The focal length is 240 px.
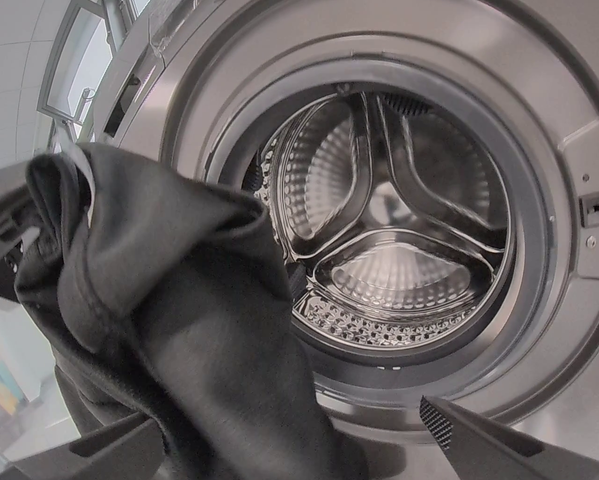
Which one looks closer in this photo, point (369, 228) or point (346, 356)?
point (346, 356)

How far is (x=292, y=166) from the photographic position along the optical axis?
52.5cm

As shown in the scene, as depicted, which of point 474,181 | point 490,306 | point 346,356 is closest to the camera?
point 490,306

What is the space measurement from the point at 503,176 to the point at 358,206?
332mm

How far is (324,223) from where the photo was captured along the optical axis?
0.52 m

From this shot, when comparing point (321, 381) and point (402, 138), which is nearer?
point (321, 381)

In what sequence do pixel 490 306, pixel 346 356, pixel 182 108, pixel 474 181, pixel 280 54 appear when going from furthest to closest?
pixel 474 181, pixel 346 356, pixel 182 108, pixel 490 306, pixel 280 54

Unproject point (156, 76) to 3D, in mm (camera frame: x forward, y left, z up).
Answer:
(216, 151, 181)

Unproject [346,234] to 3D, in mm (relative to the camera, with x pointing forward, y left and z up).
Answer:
(495, -96, 13)

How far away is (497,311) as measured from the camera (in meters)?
0.18

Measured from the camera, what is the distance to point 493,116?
114 mm

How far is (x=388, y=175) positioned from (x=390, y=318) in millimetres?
282

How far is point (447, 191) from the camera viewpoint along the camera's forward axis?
38.2 centimetres

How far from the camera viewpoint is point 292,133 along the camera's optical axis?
50.1cm

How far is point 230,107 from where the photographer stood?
20.5 centimetres

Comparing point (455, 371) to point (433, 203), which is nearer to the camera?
point (455, 371)

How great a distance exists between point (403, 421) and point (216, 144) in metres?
0.34

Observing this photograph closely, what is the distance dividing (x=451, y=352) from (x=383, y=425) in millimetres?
119

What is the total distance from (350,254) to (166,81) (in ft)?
1.43

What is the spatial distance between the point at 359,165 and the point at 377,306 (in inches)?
11.44

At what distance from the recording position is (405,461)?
218 mm

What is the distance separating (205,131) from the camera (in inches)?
8.90

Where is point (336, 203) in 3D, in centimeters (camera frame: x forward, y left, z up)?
(49.0, -7.5, 7.5)
